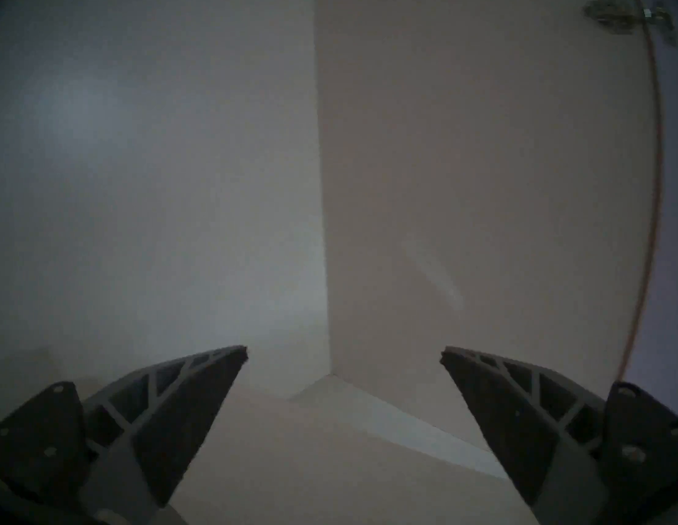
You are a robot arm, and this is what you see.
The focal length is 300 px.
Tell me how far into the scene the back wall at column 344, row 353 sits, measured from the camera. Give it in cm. About 64.9 cm
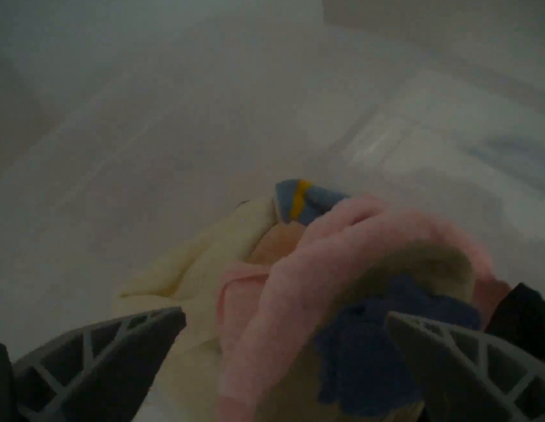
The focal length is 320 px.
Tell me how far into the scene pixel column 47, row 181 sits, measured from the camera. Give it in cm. About 36.6 cm
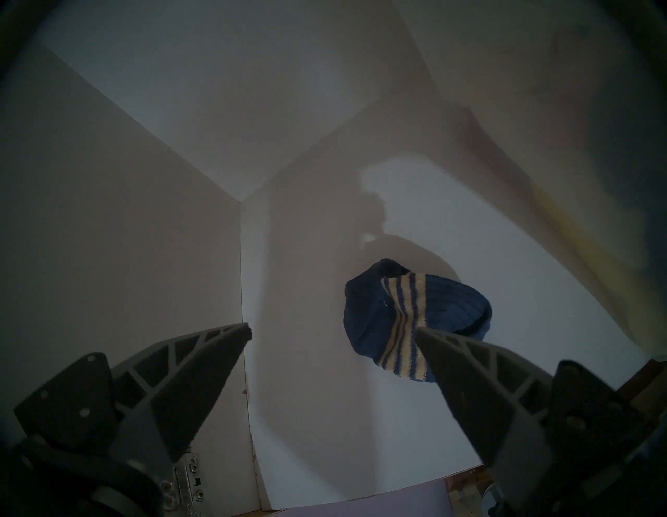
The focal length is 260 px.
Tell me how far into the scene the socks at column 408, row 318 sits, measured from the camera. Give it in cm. About 19.2 cm
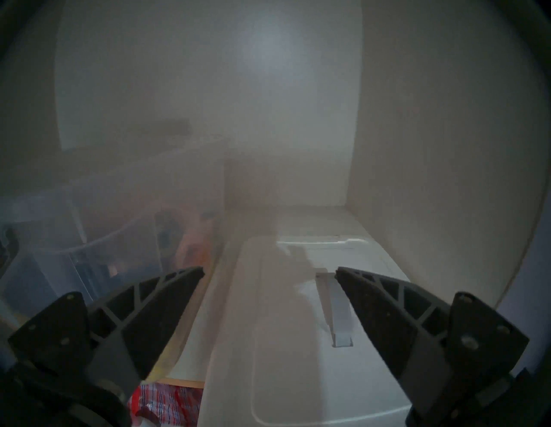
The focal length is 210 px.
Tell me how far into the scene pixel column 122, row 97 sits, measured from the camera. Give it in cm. About 53.5 cm
